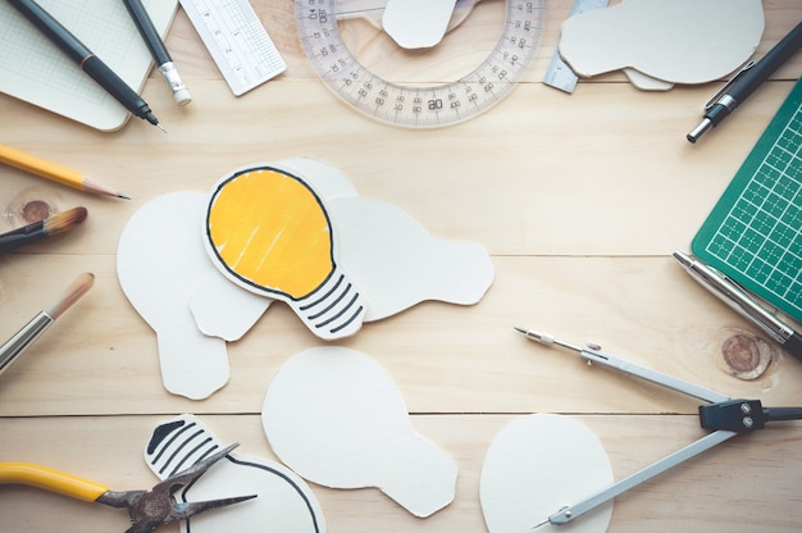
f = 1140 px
Tell me the distance between the camera and the surface at x=718, y=44. Report lengths in centimeters.
The surface at x=718, y=44 sits about 46.0 centimetres away.
How far back from the lens is the white paper lightbulb cutout near x=173, y=290 in centimeters?
Somewhere near 45.1 centimetres.
Work out how far the yellow lightbulb paper cutout near x=282, y=247 is from the camera's viewpoint. Report lengths in centimeters.
The camera is 45.1 centimetres from the yellow lightbulb paper cutout near x=282, y=247.
